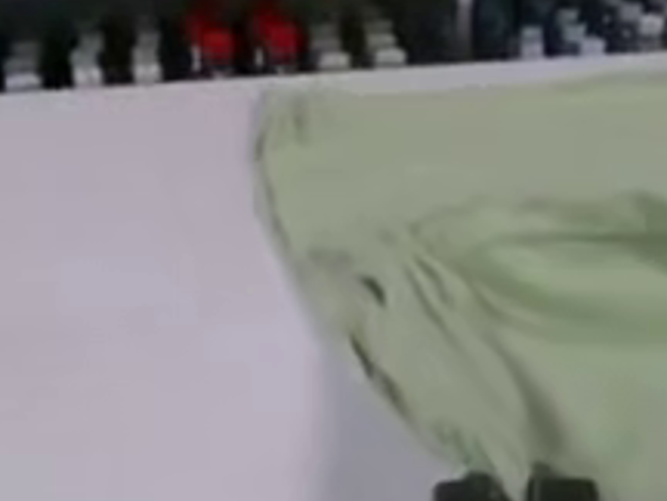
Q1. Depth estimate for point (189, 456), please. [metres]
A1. About 0.270 metres.

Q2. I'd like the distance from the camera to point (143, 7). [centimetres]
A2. That's 140.1 centimetres.

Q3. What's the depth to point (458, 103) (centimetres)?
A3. Somewhere near 47.1 centimetres.

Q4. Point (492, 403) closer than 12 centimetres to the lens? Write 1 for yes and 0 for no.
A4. 0

